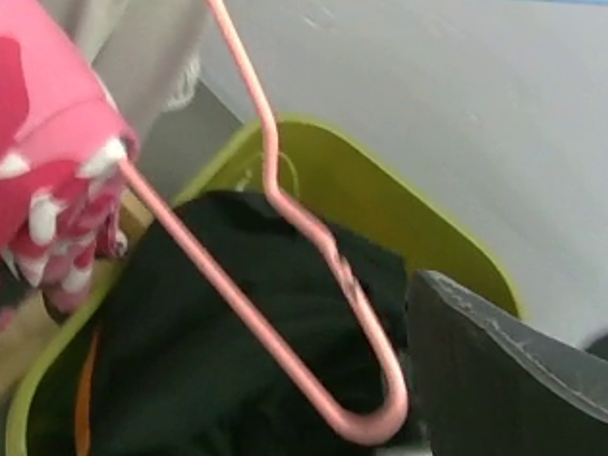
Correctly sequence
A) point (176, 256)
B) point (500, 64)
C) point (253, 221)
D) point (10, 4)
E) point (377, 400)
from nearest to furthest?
point (10, 4), point (377, 400), point (176, 256), point (253, 221), point (500, 64)

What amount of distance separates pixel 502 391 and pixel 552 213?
0.660m

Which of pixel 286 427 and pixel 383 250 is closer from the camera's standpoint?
pixel 286 427

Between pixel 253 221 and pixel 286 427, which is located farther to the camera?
pixel 253 221

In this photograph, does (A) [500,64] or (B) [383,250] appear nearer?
(B) [383,250]

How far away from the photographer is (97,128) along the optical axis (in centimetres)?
27.1

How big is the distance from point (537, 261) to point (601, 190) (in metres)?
0.105

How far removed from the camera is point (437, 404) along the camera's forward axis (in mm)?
135

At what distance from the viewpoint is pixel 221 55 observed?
860 millimetres

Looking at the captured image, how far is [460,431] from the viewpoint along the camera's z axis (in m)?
0.124

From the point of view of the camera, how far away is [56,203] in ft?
0.913

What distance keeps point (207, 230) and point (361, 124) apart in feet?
1.206

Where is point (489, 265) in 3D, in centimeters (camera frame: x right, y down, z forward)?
(14.5, 2.9, 63.2)

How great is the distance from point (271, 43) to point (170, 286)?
45.0 cm

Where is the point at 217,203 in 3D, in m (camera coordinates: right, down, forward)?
(-0.058, -0.016, 0.499)

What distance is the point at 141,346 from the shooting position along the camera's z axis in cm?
40.0

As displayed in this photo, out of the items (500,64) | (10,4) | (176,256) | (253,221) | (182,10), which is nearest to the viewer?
(10,4)

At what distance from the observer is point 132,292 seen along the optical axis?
0.440 meters

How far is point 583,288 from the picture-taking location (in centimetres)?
75.8

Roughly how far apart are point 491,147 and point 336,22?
0.192 m

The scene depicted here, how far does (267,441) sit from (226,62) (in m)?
0.539

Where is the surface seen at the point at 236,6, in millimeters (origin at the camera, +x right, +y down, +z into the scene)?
(-74, -241, 812)

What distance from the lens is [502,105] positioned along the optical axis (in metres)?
0.703
